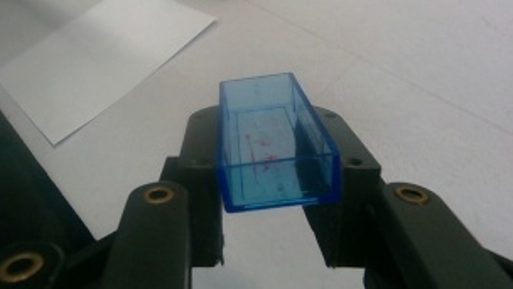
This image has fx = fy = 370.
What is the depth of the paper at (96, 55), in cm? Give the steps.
Actual size ≈ 14.7 cm
Endpoints: (23, 111), (170, 0)
Size in pixels = √((170 − 23)² + (111 − 0)²) = 184 px
Depth = focal length × actual size / size in pixels = 370 × 14.7 / 184 = 29.6 cm
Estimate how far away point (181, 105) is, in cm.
24.6
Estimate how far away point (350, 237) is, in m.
0.077
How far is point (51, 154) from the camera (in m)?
0.235
